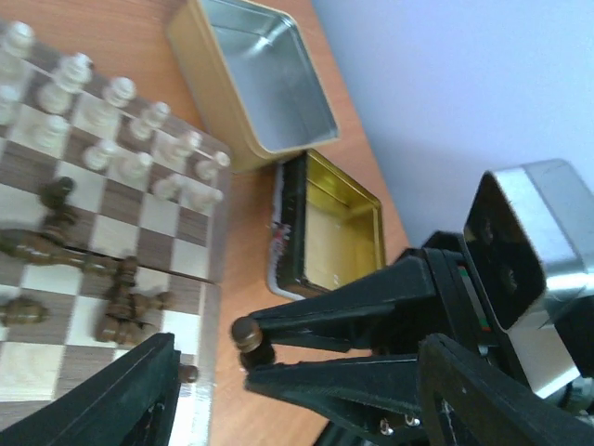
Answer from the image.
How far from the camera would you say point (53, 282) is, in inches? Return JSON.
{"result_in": 8.7}
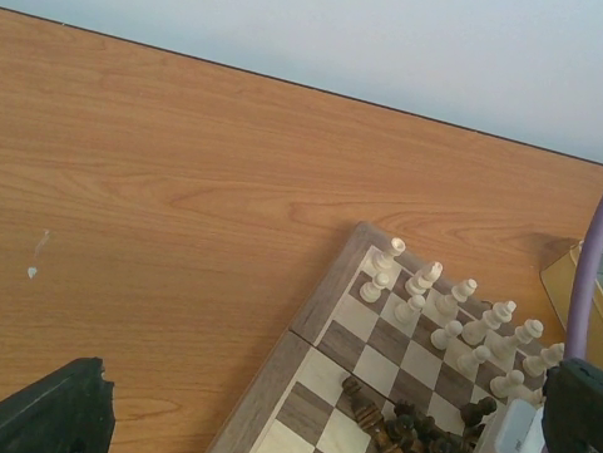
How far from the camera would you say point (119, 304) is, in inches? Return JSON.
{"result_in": 13.5}
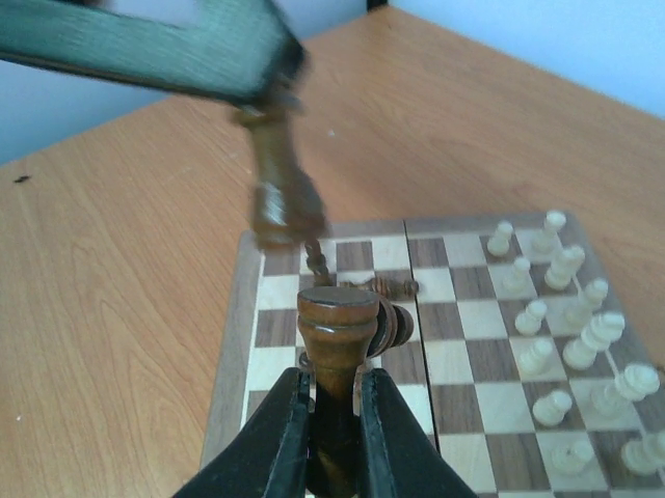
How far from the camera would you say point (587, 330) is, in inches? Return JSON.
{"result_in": 9.5}
